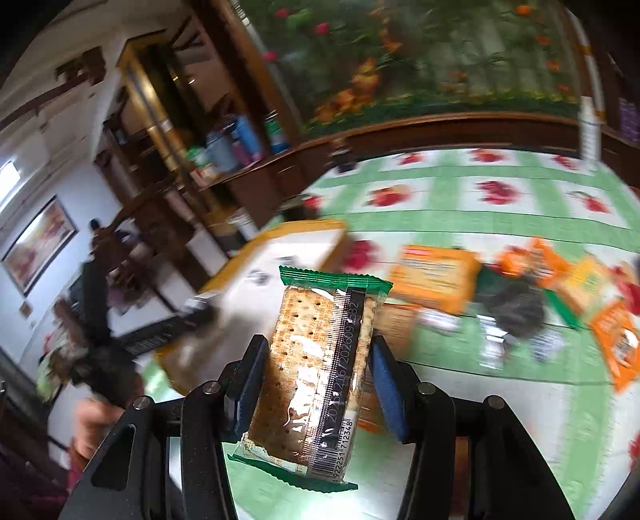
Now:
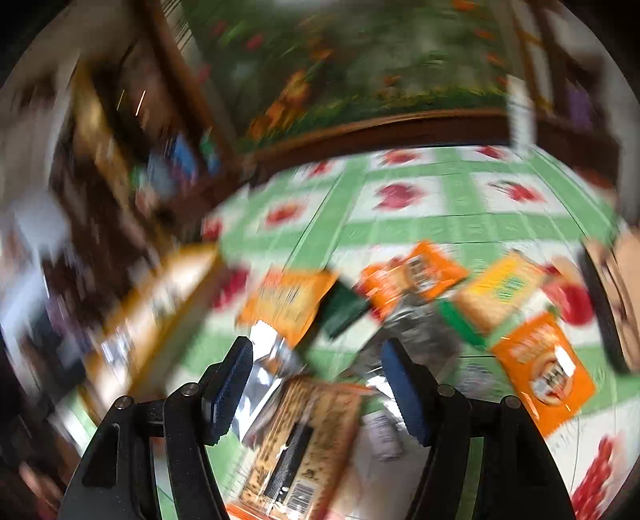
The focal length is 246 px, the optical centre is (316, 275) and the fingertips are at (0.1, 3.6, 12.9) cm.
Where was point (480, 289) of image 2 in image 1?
[572, 282]
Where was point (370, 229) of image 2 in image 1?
[482, 220]
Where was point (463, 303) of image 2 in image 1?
[563, 291]
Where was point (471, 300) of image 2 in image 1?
[568, 290]
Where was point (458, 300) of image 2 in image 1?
[560, 288]
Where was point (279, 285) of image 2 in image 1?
[424, 259]
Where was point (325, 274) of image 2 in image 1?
[467, 254]
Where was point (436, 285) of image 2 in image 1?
[551, 273]
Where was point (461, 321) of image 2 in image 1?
[562, 304]
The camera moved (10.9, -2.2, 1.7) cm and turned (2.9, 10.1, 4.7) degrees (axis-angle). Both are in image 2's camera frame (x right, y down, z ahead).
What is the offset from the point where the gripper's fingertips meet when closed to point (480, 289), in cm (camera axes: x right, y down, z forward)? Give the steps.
In image 1: (572, 282)
Lens distortion: too large to triangulate
Depth ~ 16.6 cm
Right of the camera ~ 13.2 cm
Down from the camera ~ 1.1 cm
Offset = (right, down, depth) - fingertips = (13.2, 1.1, 16.6) - (0.1, 3.6, 12.9) = (13.1, -2.5, 3.7) cm
Between the fingers? no
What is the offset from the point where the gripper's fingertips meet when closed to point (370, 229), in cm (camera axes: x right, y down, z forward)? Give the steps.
In image 1: (482, 220)
Lens distortion: too large to triangulate
Depth ~ 30.9 cm
Right of the camera ~ 7.0 cm
Down from the camera ~ -5.9 cm
Offset = (right, down, depth) - fingertips = (7.0, -5.9, 30.9) - (0.1, 3.6, 12.9) = (6.9, -9.5, 18.0) cm
Between the fingers? no
